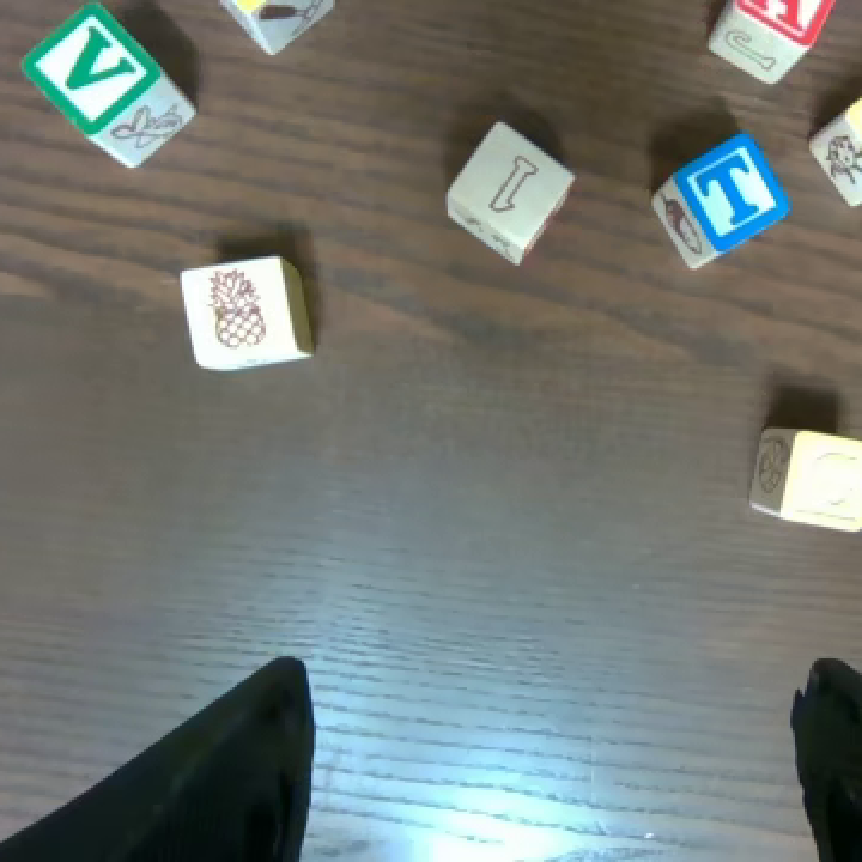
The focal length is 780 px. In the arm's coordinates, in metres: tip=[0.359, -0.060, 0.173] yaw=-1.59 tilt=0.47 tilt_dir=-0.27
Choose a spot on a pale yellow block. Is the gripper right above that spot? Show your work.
Pale yellow block: pixel (812, 475)
Where the gripper would land: (480, 528)
Error right in the image: about 0.108 m
Error up in the image: about 0.021 m
Image right, in the arm's axes = (cos(yaw), sin(yaw)) = (cos(-1.59), sin(-1.59)) = (-0.019, -1.000)
Image up, in the arm's axes = (-sin(yaw), cos(yaw)) = (1.000, -0.019)
Move = error right * image right + error up * image up = 0.108 * (-0.019, -1.000) + 0.021 * (1.000, -0.019) = (0.019, -0.108) m
New position = tip + move = (0.359, -0.060) + (0.019, -0.108) = (0.378, -0.168) m
Length of the move = sqrt(0.019^2 + (-0.108)^2) = 0.110 m
Lined up (within 0.02 m)? 0.110 >= 0.02, so no
